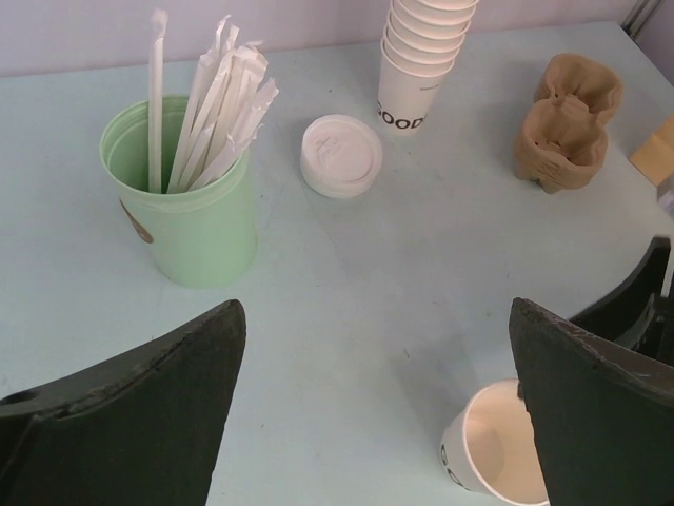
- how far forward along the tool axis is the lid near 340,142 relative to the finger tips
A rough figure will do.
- 354 mm.
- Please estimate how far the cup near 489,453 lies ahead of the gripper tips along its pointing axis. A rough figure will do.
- 43 mm.
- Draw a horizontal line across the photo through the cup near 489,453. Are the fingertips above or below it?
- Above.
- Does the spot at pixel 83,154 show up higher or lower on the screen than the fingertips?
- Higher.
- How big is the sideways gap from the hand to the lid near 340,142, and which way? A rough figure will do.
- Left by 45 mm.
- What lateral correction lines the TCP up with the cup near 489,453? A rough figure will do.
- Right by 103 mm.
